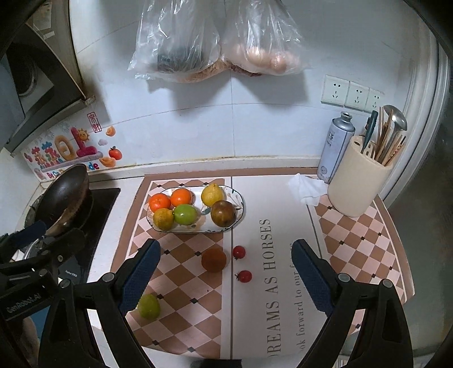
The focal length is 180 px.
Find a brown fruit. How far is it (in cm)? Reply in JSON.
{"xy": [214, 259], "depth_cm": 35.3}
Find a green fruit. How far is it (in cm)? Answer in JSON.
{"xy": [149, 306], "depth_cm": 27.9}
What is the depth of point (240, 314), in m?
0.303
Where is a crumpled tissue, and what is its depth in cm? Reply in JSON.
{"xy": [307, 188], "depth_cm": 50.6}
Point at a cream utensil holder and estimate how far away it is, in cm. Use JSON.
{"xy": [358, 186], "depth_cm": 36.2}
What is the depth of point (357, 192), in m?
0.370
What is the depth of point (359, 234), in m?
0.390
